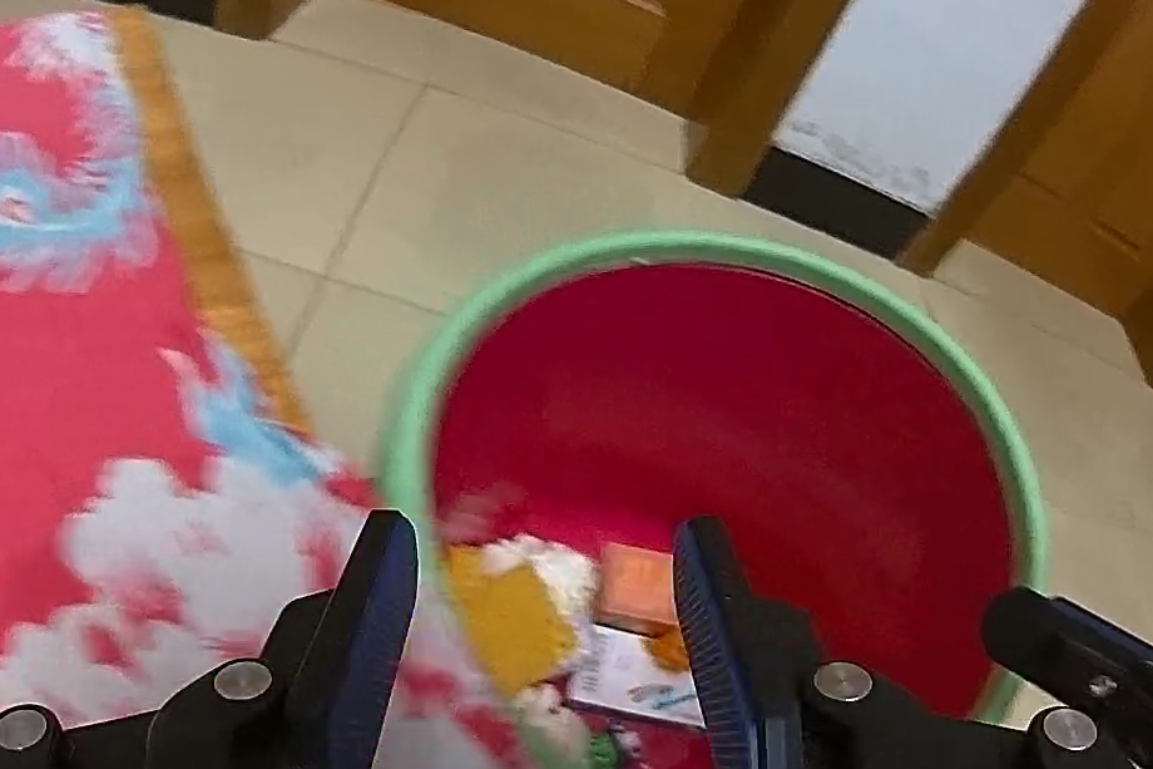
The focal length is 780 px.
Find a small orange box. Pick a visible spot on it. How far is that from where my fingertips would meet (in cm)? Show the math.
Where the fingertips would meet: at (549, 535), depth ~ 13.1 cm
Small orange box: at (634, 581), depth ~ 43.2 cm
Forward = object depth - fingertip depth = 43.2 - 13.1 = 30.1 cm
Right of the fingertips ~ 4.9 cm
Down from the fingertips ~ 10.9 cm
Total distance = sqrt(forward**2 + right**2 + down**2) = sqrt(30.1**2 + 4.9**2 + 10.9**2) = 32.4 cm
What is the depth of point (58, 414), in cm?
16.4
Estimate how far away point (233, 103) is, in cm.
110.9
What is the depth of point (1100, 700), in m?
0.122
